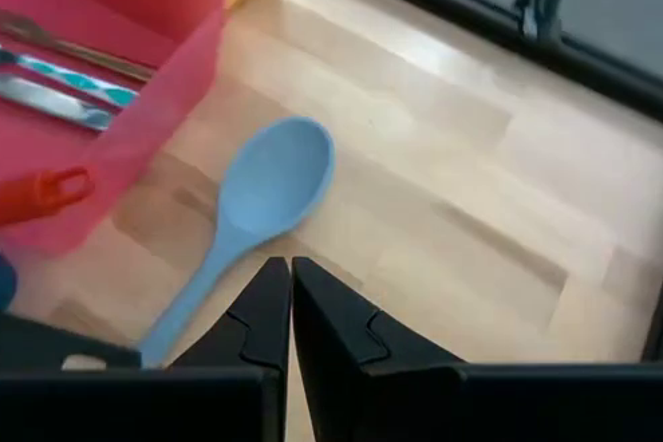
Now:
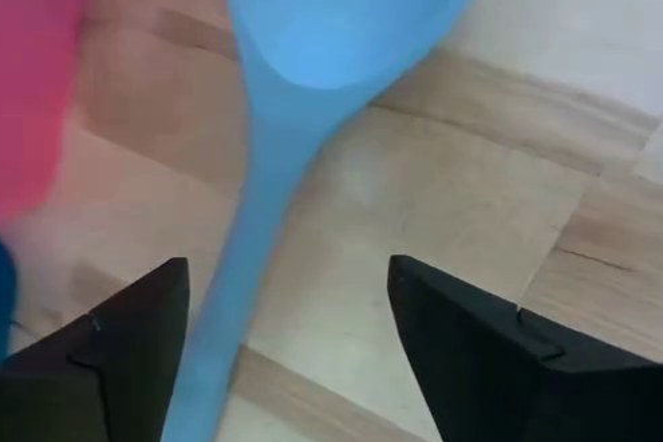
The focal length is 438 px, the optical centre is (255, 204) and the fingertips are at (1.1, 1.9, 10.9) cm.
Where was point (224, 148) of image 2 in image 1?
[190, 251]
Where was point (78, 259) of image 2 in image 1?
[70, 291]
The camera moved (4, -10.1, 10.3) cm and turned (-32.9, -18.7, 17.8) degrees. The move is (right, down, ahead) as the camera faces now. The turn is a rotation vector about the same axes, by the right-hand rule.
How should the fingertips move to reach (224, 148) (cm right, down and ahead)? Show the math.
In image 1: (190, 251)
Lens distortion: small
Without the rotation = (190, 251) rotated by (32.9, 18.7, -17.8) degrees = (313, -19)
Disparity in y = -19 - 148 = -167 px
Pixels from centre = -19 - 204 = -223 px
Depth = (focal length × move down - pixels from centre × move ahead) / disparity = (438 × (-10.1) - (-223) × 10.3) / (-167) = (-4423.8 - (-2296.9)) / (-167) = -2126.9 / (-167) = 12.7 cm
Right of the camera = (x - centre x) × depth / focal length = (224 - 255) × 12.7 / 438 = -0.9 cm
Down from the camera = (y - centre y) × depth / focal length = (148 - 204) × 12.7 / 438 = -1.6 cm
Offset = (right, down, depth) - fingertips = (-0.9, -1.6, 12.7) - (1.1, 1.9, 10.9) = (-2.0, -3.5, 1.8) cm
Between the fingers? no
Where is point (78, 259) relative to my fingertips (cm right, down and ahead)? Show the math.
In image 1: (70, 291)
Lens distortion: small
Without the rotation = (70, 291) rotated by (32.9, 18.7, -17.8) degrees = (216, 65)
Disparity in y = 65 - 259 = -194 px
Pixels from centre = 65 - 204 = -139 px
Depth = (focal length × move down - pixels from centre × move ahead) / disparity = (438 × (-10.1) - (-139) × 10.3) / (-194) = (-4423.8 - (-1431.7)) / (-194) = -2992.1 / (-194) = 15.4 cm
Right of the camera = (x - centre x) × depth / focal length = (78 - 255) × 15.4 / 438 = -6.2 cm
Down from the camera = (y - centre y) × depth / focal length = (259 - 204) × 15.4 / 438 = 1.9 cm
Offset = (right, down, depth) - fingertips = (-6.2, 1.9, 15.4) - (1.1, 1.9, 10.9) = (-7.3, 0.0, 4.5) cm
Between the fingers? no
